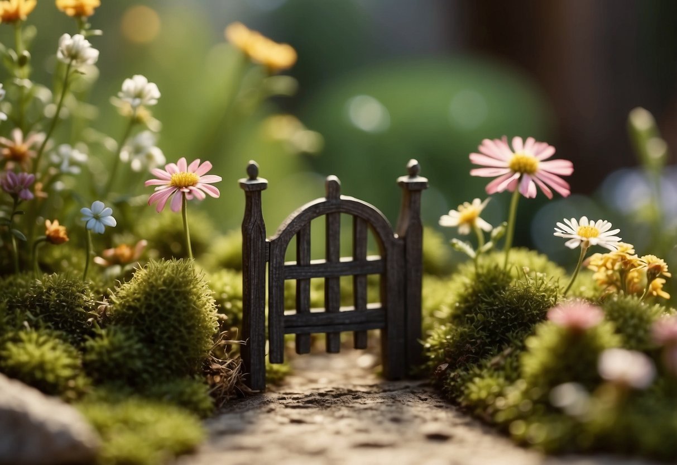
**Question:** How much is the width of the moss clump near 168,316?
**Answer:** 2.8 cm

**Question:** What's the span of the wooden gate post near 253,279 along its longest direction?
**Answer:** 6.4 cm

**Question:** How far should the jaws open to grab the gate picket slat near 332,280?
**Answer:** 0.4 cm

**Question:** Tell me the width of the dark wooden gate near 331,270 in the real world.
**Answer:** 5.3 cm

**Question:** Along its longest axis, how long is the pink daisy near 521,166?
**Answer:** 2.9 cm

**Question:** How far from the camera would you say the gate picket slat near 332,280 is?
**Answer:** 30.8 cm

